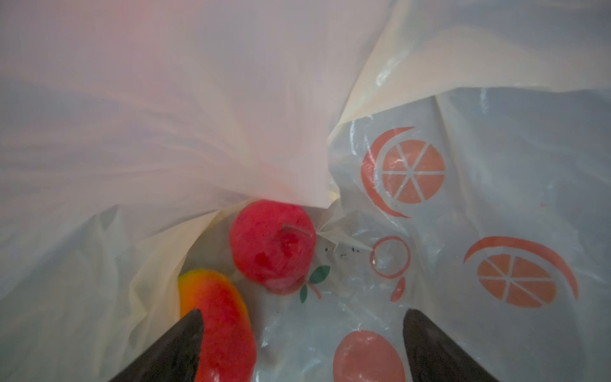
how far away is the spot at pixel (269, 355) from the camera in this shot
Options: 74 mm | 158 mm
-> 158 mm
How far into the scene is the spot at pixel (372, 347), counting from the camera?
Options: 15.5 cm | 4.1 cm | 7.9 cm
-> 15.5 cm
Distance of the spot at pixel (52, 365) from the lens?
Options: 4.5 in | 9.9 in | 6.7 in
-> 6.7 in
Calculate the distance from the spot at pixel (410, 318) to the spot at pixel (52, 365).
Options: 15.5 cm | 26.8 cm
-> 26.8 cm
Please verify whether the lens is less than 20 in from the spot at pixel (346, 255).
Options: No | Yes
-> Yes
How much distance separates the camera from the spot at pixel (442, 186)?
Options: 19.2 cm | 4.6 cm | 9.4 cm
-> 19.2 cm
